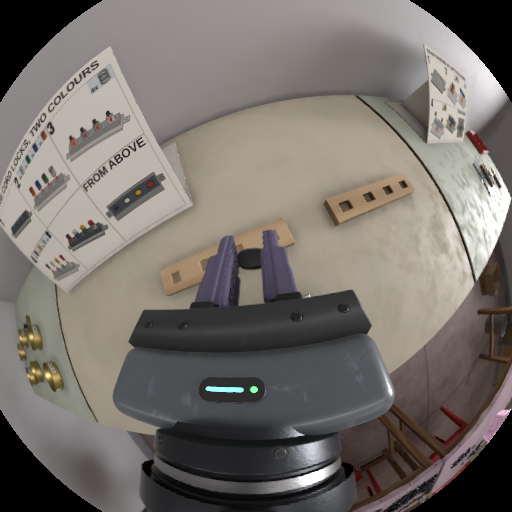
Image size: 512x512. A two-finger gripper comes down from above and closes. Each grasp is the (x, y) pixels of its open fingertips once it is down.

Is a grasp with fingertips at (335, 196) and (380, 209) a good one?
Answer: No

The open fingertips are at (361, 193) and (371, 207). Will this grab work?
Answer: No

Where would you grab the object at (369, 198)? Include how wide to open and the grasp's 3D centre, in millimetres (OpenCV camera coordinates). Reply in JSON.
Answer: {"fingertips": [[366, 181], [385, 212]], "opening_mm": 63, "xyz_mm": [203, -100, 245]}

